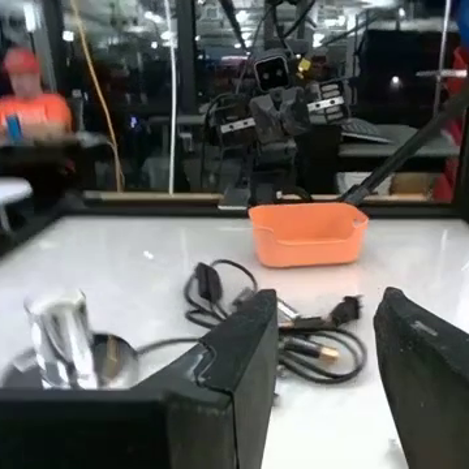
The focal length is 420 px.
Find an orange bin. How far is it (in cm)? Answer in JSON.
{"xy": [327, 227], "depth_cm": 65.3}
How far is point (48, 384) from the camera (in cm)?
31.4
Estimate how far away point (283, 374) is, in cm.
35.3
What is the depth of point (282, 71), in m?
0.578
